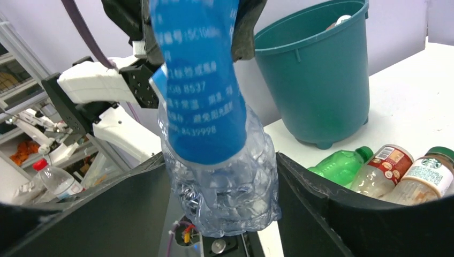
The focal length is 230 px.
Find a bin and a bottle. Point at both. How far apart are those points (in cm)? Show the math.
Bin: at (311, 58), depth ≈ 40.1 cm
Bottle: at (338, 168), depth ≈ 42.8 cm
Difference in the image plane ≈ 20.4 cm
Depth difference = 42.8 - 40.1 = 2.7 cm
Straight-line distance = √(difference in the image plane² + depth difference²) = √(20.4² + 2.7²) = 20.6 cm
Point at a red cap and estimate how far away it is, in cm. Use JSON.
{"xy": [40, 164], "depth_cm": 65.4}
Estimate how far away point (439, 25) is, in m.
0.671
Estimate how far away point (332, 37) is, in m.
0.385
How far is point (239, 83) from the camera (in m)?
0.693
